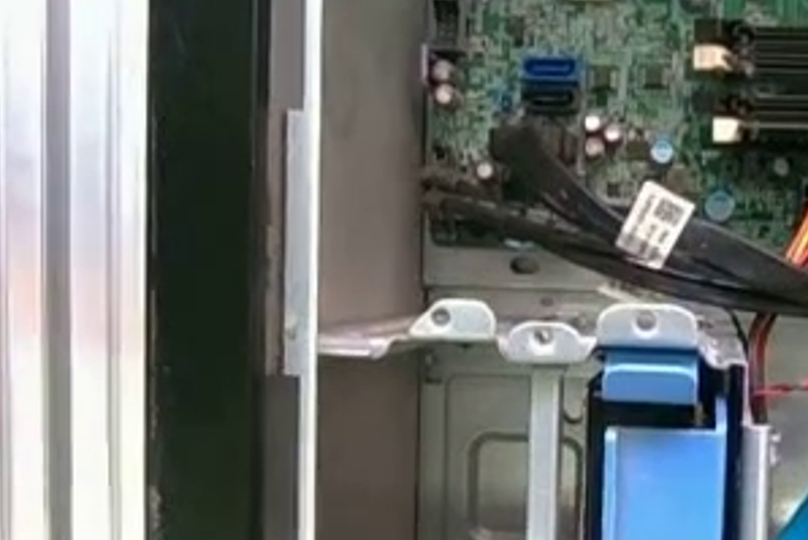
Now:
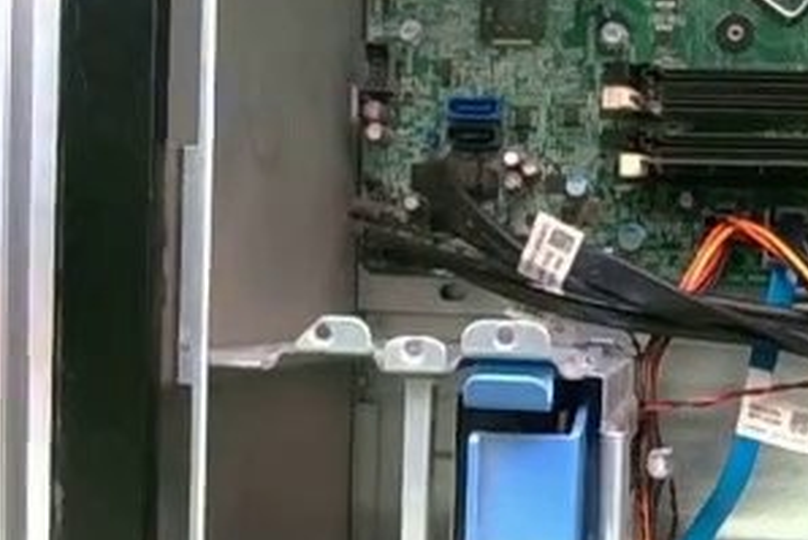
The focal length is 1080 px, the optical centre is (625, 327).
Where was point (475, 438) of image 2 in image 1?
[612, 434]
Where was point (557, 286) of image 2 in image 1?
[658, 261]
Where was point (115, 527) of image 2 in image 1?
[219, 536]
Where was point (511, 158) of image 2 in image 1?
[592, 123]
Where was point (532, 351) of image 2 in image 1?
[677, 338]
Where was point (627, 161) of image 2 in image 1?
[721, 126]
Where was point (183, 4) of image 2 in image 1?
out of view
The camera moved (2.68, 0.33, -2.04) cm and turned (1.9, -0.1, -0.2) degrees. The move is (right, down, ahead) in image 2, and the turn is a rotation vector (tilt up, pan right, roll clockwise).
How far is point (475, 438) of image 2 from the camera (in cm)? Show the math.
Same point in image 1: (612, 434)
Lens distortion: small
Without the rotation = (612, 434) rotated by (-1.9, 0.1, 0.2) degrees = (613, 470)
Disparity in x = 613 - 475 = 138 px
Pixels from centre = 613 - 625 = -12 px
Depth = (focal length × move right - pixels from centre × move ahead) / disparity = (1080 × 2.68 - (-12) × (-2.04)) / 138 = (2894.4 - 24.48) / 138 = 2869.92 / 138 = 20.8 cm
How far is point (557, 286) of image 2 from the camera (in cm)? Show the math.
Same point in image 1: (658, 261)
Lens distortion: small
Without the rotation = (658, 261) rotated by (-1.9, 0.1, 0.2) degrees = (660, 297)
Disparity in x = 660 - 557 = 103 px
Pixels from centre = 660 - 625 = 35 px
Depth = (focal length × move right - pixels from centre × move ahead) / disparity = (1080 × 2.68 - 35 × (-2.04)) / 103 = (2894.4 - (-71.4)) / 103 = 2965.8 / 103 = 28.8 cm
